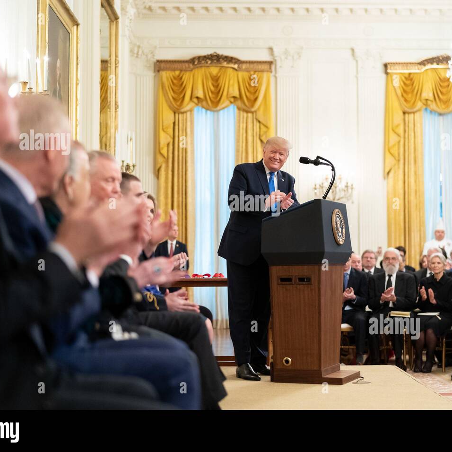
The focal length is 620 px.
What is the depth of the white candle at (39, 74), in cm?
433.0
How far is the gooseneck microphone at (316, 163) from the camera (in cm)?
420.7
